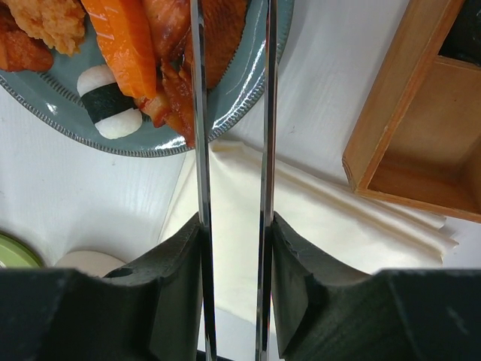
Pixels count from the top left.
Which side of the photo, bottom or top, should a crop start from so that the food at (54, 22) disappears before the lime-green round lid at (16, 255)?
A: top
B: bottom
A
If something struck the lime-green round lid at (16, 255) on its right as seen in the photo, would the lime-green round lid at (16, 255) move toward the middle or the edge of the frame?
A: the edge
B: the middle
A
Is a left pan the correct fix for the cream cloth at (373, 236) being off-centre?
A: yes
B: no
B
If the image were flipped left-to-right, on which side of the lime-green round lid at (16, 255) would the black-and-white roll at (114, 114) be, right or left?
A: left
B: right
A
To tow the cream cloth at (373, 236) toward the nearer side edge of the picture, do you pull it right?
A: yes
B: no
A
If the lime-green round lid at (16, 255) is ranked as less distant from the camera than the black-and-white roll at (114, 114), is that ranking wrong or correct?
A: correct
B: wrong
B
